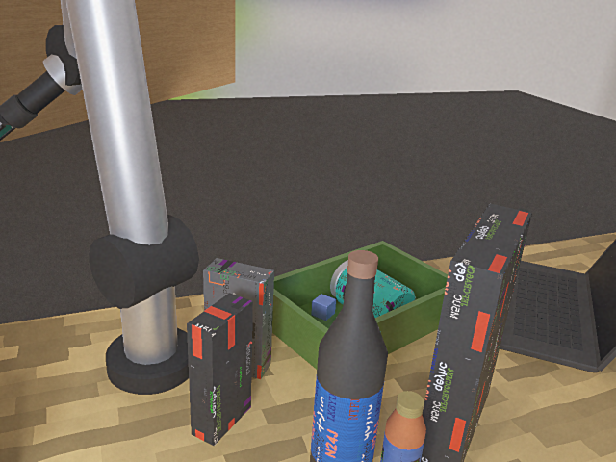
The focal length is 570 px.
Between the bottle at x=350, y=372 and the block at x=323, y=307, the greater distance from the camera belongs to the block.
Comparing how far the laptop at x=565, y=314 and the spot at pixel x=338, y=397 are from the camera, the nearer is the spot at pixel x=338, y=397.
The real-world distance between the block at x=323, y=307 and the laptop at x=565, y=314 is approximately 0.447 meters.
The spot at pixel x=122, y=196 is at a depth of 0.718 meters.
